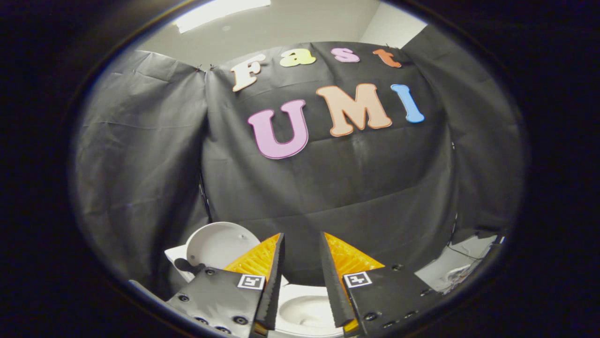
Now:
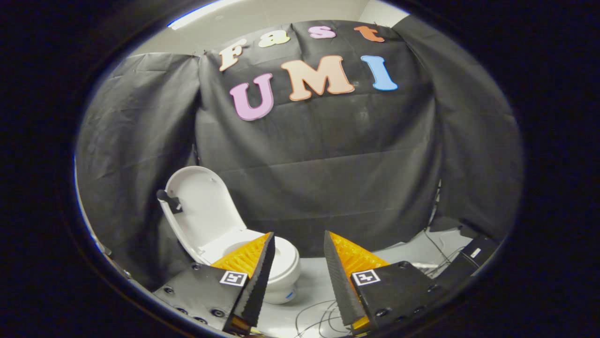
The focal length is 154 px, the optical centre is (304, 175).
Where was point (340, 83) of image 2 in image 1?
[379, 116]
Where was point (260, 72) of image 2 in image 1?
[288, 96]
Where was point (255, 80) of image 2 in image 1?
[283, 106]
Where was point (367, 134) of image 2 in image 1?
[405, 171]
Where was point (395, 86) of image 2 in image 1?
[423, 117]
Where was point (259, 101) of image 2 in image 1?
[290, 135]
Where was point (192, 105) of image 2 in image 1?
[198, 133]
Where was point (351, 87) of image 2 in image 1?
[389, 121]
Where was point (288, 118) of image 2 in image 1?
[325, 157]
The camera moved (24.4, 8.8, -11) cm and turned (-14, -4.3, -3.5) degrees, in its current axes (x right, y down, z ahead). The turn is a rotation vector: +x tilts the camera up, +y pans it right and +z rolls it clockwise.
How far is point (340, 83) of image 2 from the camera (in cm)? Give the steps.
Same point in image 1: (379, 116)
Lens distortion: too large to triangulate
Depth ≈ 62.8 cm
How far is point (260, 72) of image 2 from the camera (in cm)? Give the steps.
Same point in image 1: (288, 96)
Lens distortion: too large to triangulate
Depth ≈ 66.5 cm
